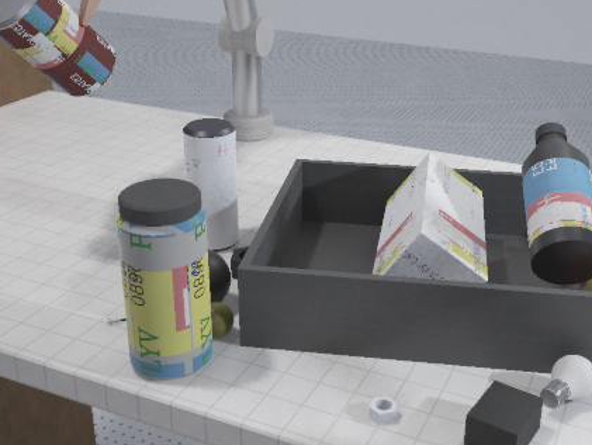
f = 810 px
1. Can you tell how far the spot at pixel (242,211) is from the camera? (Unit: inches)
37.7
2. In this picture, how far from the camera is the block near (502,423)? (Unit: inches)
22.3
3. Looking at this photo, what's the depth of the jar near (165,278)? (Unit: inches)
24.4
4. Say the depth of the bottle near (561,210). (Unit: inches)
26.7
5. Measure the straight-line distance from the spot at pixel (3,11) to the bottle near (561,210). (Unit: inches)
20.8
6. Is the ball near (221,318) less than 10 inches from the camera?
Nope
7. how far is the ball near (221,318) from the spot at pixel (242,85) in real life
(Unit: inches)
21.0
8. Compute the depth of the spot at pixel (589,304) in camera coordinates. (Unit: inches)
24.8
